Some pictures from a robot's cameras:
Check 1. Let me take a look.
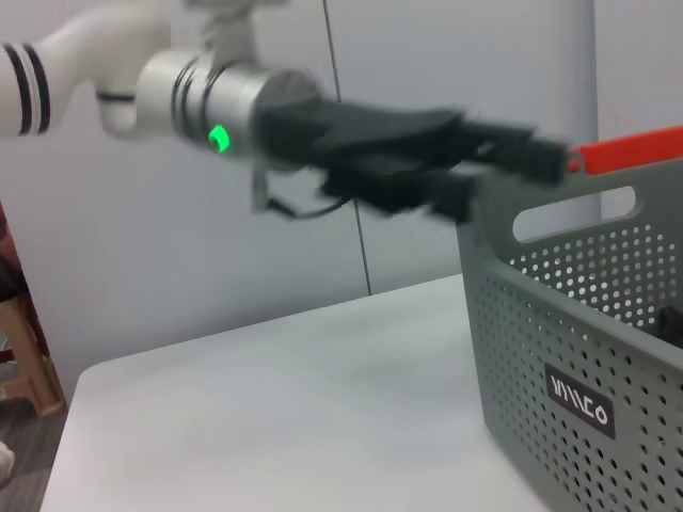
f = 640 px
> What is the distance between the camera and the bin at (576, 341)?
32.4 centimeters
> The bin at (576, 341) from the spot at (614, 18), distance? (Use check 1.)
58.0 centimeters
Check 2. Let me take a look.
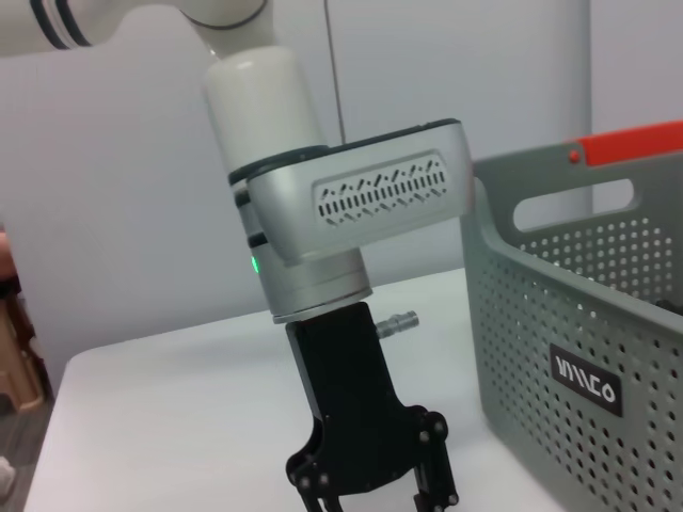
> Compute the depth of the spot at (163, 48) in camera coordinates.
72.1 centimeters
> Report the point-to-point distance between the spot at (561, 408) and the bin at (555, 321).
5.4 centimeters
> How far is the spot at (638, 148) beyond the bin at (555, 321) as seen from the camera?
17.3 centimeters
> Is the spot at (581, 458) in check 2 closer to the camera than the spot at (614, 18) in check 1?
Yes
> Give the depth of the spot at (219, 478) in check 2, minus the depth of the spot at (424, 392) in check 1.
-9.5 centimeters
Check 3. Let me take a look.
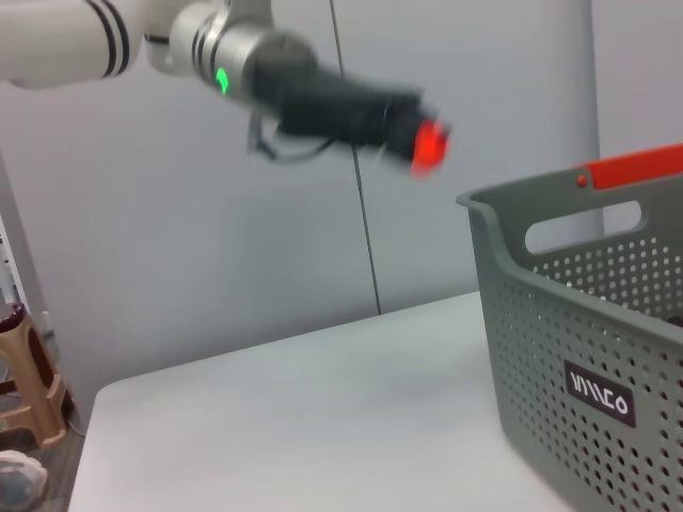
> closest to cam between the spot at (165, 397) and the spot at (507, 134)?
The spot at (165, 397)
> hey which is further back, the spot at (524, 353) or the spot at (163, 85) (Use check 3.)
The spot at (163, 85)
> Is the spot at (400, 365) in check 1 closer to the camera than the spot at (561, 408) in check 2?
No
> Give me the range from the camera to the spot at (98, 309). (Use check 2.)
78.8 centimeters
